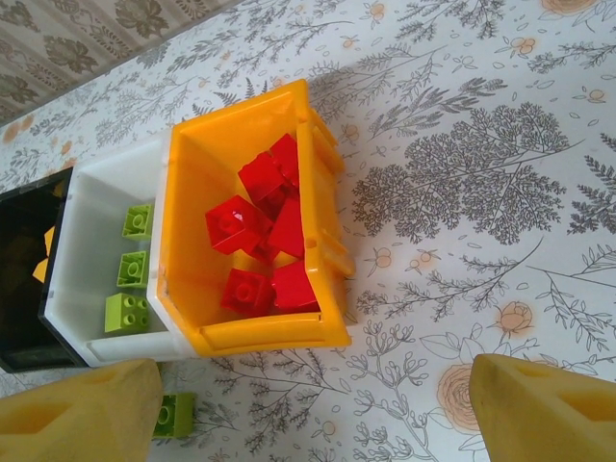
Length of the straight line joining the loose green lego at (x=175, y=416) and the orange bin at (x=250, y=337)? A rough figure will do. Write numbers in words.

ninety-eight millimetres

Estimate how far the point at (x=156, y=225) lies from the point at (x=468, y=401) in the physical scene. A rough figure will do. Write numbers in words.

two hundred forty-four millimetres

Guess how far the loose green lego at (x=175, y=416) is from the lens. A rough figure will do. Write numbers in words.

two hundred eighty-nine millimetres

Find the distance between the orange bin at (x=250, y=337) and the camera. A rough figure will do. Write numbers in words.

two hundred sixty-two millimetres

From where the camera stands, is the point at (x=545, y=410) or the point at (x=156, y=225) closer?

the point at (x=545, y=410)

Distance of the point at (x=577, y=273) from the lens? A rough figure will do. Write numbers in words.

two hundred twenty-seven millimetres

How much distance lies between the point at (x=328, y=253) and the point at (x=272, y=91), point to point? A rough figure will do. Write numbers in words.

one hundred twenty-nine millimetres

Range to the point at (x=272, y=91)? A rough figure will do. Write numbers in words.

two hundred seventy-one millimetres

